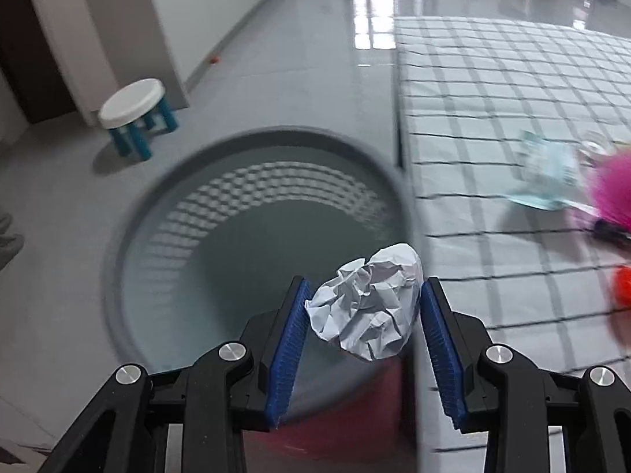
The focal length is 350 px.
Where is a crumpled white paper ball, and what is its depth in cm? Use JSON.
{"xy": [369, 307], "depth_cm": 10.6}
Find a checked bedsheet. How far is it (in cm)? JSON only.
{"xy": [539, 87], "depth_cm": 40.5}
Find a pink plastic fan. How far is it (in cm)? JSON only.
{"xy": [620, 194], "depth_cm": 23.5}
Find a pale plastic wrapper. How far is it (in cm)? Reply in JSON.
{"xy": [544, 174], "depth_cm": 25.5}
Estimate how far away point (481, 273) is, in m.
0.239
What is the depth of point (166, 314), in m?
0.288
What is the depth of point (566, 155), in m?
0.264
